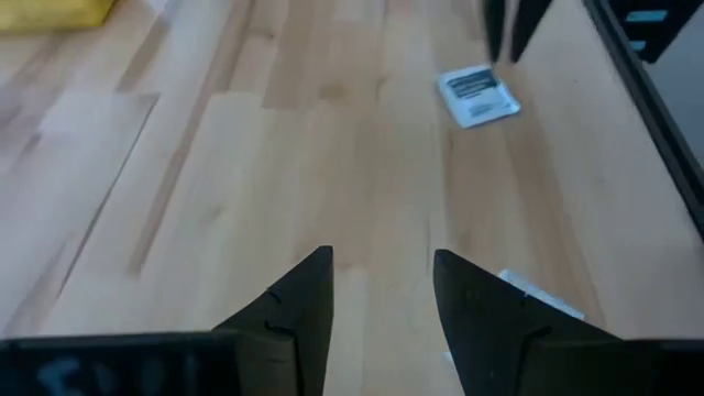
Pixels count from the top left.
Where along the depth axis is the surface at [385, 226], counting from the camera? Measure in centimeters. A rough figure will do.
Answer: 21
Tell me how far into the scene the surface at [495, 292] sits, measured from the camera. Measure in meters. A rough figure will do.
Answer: 0.08
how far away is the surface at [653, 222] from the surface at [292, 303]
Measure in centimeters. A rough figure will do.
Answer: 23
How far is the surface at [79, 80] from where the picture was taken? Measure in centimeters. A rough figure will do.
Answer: 30
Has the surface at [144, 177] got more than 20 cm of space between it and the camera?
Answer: yes
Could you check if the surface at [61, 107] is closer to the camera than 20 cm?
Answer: no
